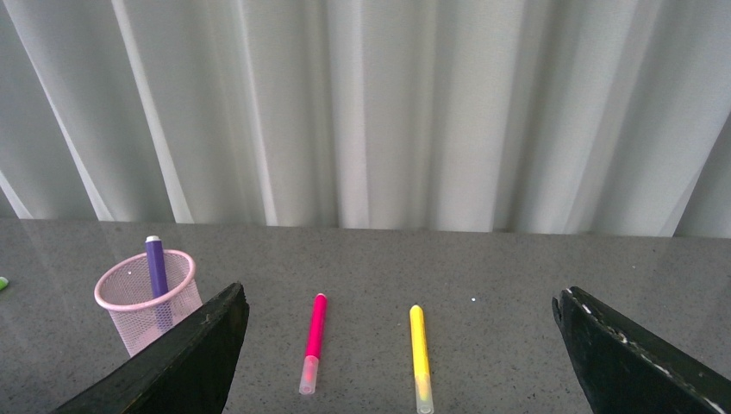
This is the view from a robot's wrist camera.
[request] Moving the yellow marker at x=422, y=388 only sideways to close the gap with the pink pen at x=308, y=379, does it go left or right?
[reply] Left
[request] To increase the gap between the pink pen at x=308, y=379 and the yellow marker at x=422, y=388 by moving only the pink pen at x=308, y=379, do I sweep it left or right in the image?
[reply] Left
